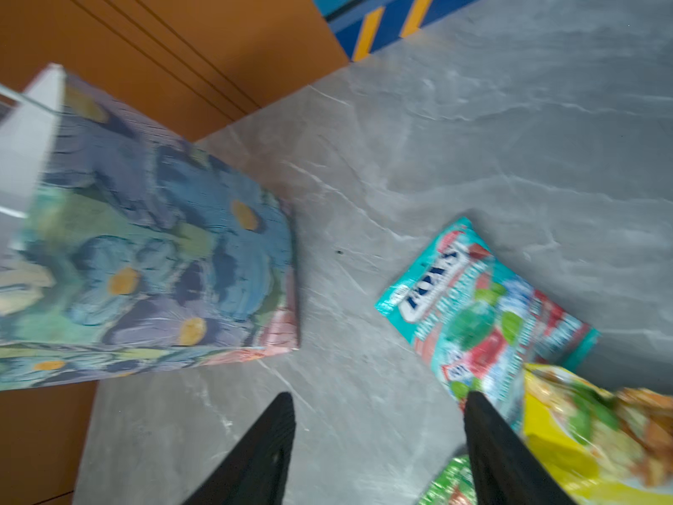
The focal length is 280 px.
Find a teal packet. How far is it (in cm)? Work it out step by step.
Position in the image: (481, 325)
Endpoints: (437, 377), (524, 280)
Span in pixels = √((524 - 437)² + (377 - 280)²) = 130 px
Real span ≈ 11.8 cm
Distance = focal length · real span / span in pixels = 280 · 11.8 / 130 = 25.4 cm
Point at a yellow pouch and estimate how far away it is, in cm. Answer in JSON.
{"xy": [630, 446], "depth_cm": 17.9}
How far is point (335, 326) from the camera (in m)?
0.360
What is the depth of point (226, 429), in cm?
39.9
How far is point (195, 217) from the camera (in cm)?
25.7
